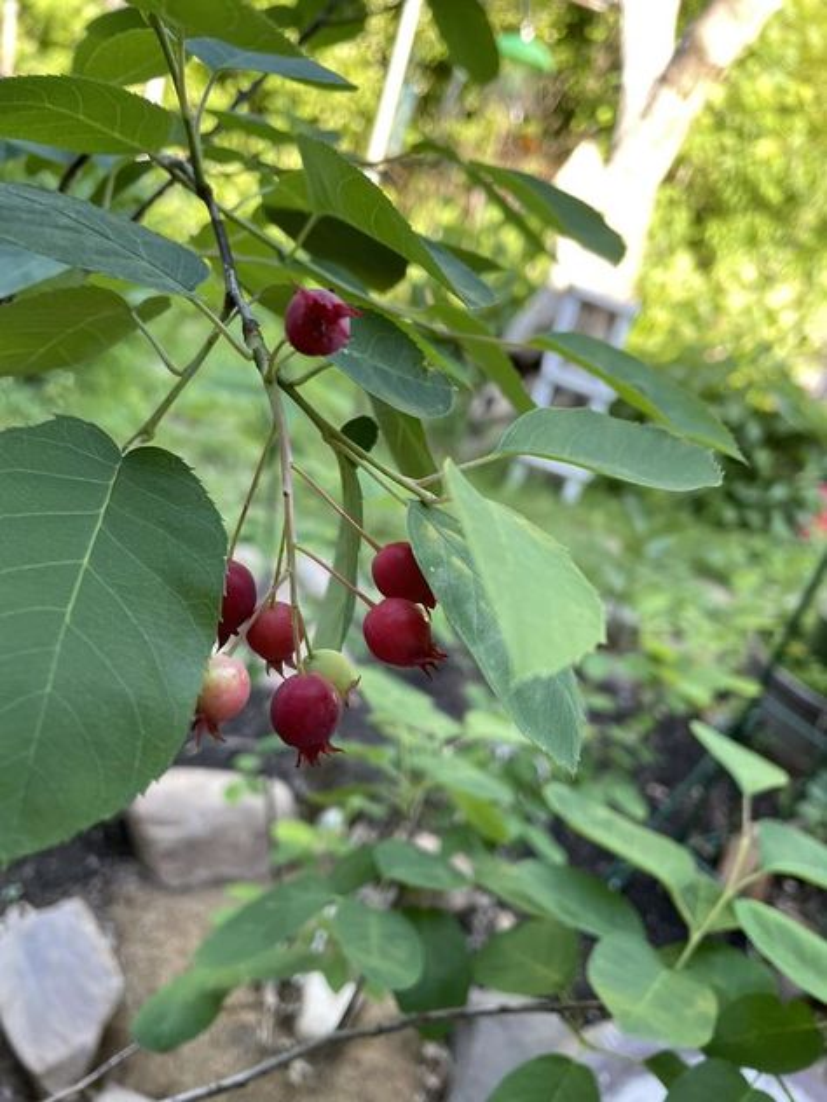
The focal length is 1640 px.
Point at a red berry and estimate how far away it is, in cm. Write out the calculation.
Location: (306, 715)
Edges: (300, 673), (313, 764)
Size in the image = √((313 − 300)² + (764 − 673)²) = 92 px
True size ≈ 1.2 cm
Depth = focal length × true size ÷ size in the image = 1640 × 1.2 ÷ 92 = 21.4 cm
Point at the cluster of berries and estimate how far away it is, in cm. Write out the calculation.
Location: (320, 668)
Edges: (196, 708), (435, 598)
Size in the image = √((435 − 196)² + (708 − 598)²) = 263 px
True size ≈ 3.6 cm
Depth = focal length × true size ÷ size in the image = 1640 × 3.6 ÷ 263 = 22.4 cm
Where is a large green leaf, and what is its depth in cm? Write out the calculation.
Location: (485, 640)
Edges: (412, 504), (576, 762)
Size in the image = √((576 − 412)² + (762 − 504)²) = 306 px
True size ≈ 3.9 cm
Depth = focal length × true size ÷ size in the image = 1640 × 3.9 ÷ 306 = 20.9 cm
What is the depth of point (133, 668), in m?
0.197
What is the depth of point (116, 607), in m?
0.199
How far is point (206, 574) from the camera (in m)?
0.208
